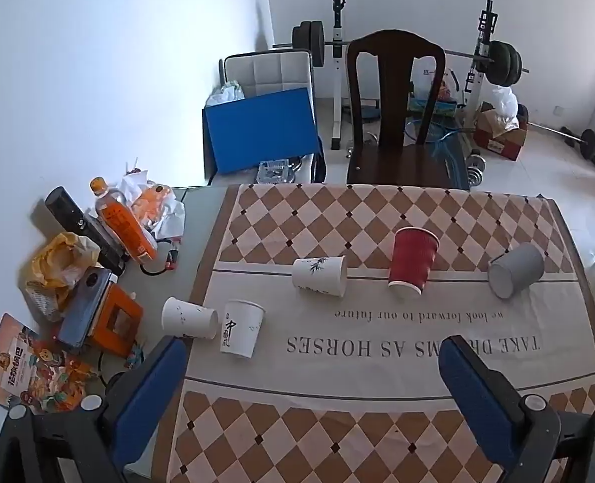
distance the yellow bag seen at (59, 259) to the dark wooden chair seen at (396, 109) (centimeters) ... 131.6
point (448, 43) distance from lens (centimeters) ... 174.7
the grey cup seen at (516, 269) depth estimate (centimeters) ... 45.9
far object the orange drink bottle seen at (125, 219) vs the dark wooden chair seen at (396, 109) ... dark wooden chair
